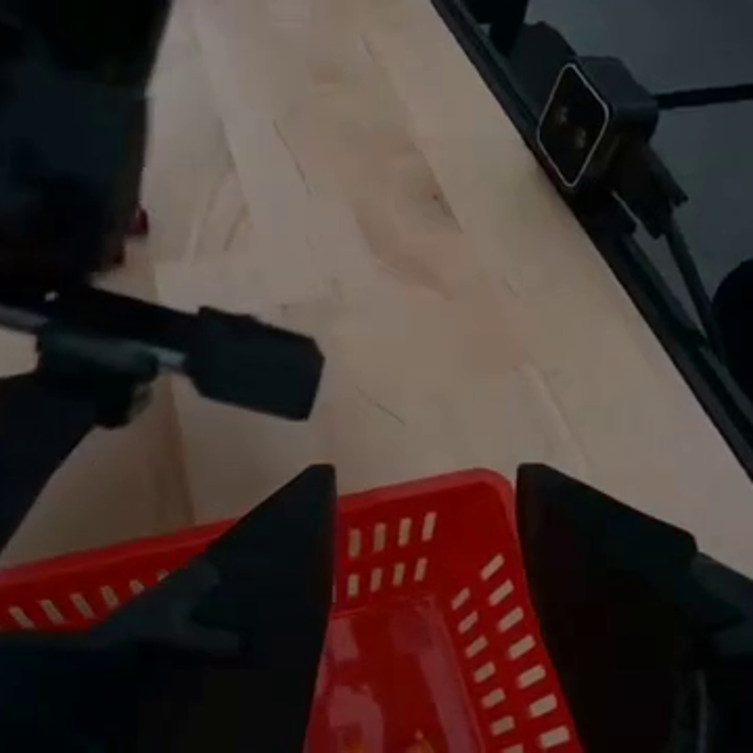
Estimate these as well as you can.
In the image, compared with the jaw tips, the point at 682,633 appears lower.
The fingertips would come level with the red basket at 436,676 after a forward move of 6 centimeters.
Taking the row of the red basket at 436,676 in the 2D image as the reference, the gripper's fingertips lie above it.
